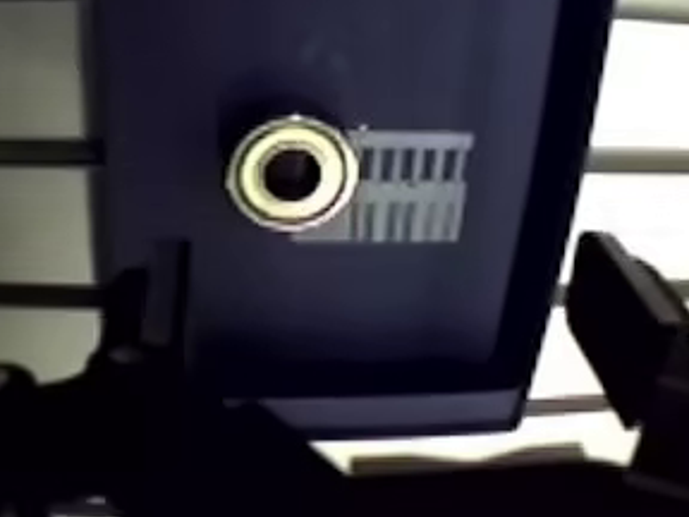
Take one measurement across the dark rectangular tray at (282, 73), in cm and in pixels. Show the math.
Actual size: about 13.3 cm
Edge pixels: (94, 73), (601, 73)
Apparent size = 601 - 94 = 507 px
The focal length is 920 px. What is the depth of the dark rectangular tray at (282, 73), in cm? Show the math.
Distance from the camera = focal length * actual size / apparent size = 920 * 13.3 / 507 = 24.1 cm
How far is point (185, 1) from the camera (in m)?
0.23
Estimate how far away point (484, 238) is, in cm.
26.8
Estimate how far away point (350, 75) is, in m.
0.24
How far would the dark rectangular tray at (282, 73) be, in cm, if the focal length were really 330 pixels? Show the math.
Distance from the camera = focal length * actual size / apparent size = 330 * 13.3 / 507 = 8.7 cm
